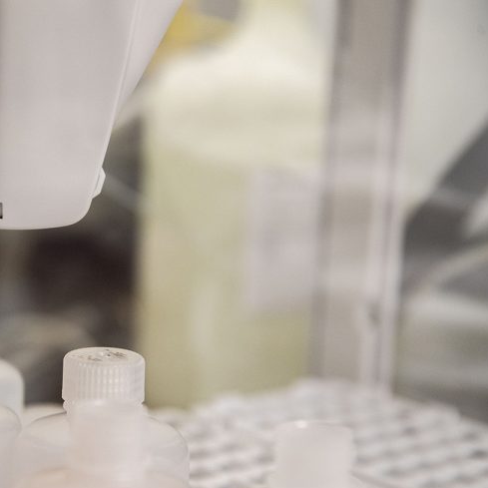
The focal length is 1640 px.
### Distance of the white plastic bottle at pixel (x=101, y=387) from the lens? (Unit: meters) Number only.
0.473

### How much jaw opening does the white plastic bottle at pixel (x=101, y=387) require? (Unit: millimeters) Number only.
43

